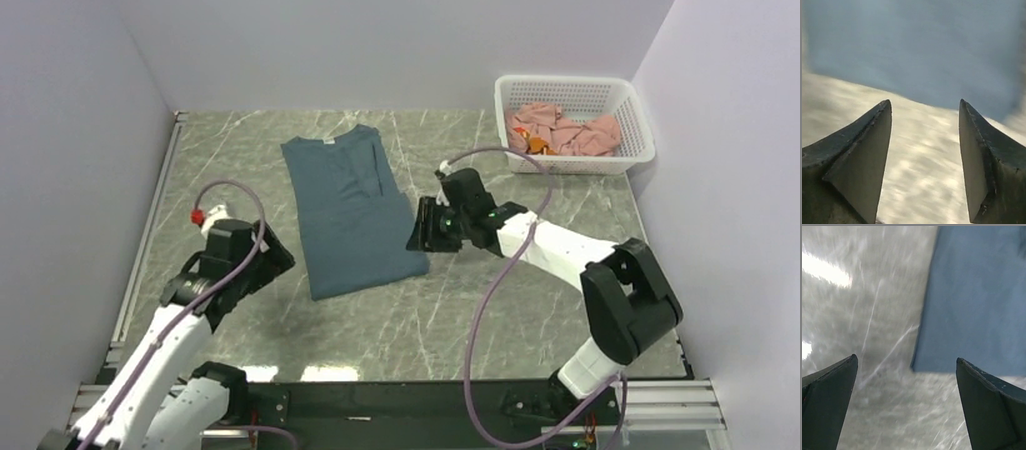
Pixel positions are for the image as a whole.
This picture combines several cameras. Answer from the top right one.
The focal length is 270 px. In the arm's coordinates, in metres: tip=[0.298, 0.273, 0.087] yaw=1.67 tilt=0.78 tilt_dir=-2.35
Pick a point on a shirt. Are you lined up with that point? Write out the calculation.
Shirt: pixel (914, 0)
Where the gripper would land, going straight down: (981, 72)
Offset right in the image: about -0.064 m
Offset up in the image: about 0.054 m
Image right, in the arm's axes = (cos(yaw), sin(yaw)) = (cos(1.67), sin(1.67)) = (-0.099, 0.995)
Image up, in the arm's axes = (-sin(yaw), cos(yaw)) = (-0.995, -0.099)
Move = offset right * image right + offset up * image up = -0.064 * (-0.099, 0.995) + 0.054 * (-0.995, -0.099) = (-0.047, -0.069) m
Goal = tip + move = (0.298, 0.273) + (-0.047, -0.069) = (0.251, 0.204) m
Distance to move = sqrt((-0.047)^2 + (-0.069)^2) = 0.083 m
Lined up (within 0.02 m)? 0.083 >= 0.02, so no
